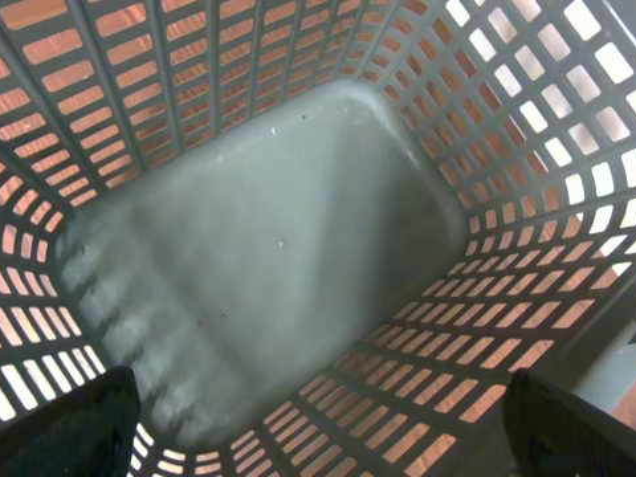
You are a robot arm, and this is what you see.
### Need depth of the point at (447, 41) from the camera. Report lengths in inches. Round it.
12 in.

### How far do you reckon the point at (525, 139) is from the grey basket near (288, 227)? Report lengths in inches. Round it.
8 in.

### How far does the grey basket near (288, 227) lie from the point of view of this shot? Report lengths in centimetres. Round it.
37 cm.

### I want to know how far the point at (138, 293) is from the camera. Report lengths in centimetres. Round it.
33 cm.

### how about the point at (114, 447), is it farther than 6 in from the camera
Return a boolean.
False

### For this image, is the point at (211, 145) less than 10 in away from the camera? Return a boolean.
False

